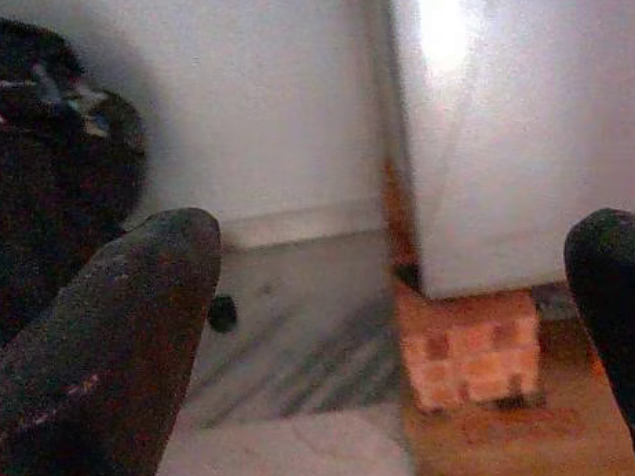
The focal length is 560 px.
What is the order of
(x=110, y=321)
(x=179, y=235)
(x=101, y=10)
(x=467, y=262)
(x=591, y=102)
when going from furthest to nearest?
(x=101, y=10) → (x=467, y=262) → (x=591, y=102) → (x=179, y=235) → (x=110, y=321)

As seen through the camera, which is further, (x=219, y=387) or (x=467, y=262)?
(x=219, y=387)

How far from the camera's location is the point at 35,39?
0.95 m

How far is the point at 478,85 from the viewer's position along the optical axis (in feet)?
1.97

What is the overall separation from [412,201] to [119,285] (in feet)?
2.14

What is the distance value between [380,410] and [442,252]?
322 millimetres

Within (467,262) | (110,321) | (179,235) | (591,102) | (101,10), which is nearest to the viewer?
(110,321)

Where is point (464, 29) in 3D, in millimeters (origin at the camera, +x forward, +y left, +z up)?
(561, -153, 217)

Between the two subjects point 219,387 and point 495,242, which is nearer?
point 495,242

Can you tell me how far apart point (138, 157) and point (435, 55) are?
1.723 ft

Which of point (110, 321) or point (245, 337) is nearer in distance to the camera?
point (110, 321)

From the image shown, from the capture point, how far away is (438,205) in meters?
0.70

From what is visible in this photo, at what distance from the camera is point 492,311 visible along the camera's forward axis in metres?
0.80

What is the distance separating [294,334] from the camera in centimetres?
109.5

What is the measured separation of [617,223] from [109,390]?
0.274ft

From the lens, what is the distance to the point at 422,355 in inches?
32.65

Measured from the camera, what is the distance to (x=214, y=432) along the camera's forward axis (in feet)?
3.18

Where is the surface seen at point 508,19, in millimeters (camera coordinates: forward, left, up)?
(554, -198, 226)

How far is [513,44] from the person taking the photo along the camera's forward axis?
0.57 meters

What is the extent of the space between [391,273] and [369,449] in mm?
276

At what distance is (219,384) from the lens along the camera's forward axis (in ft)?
3.41

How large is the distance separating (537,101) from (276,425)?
65.8 centimetres

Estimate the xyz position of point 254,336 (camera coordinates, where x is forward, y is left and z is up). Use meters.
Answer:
(1.113, 0.121, -0.189)
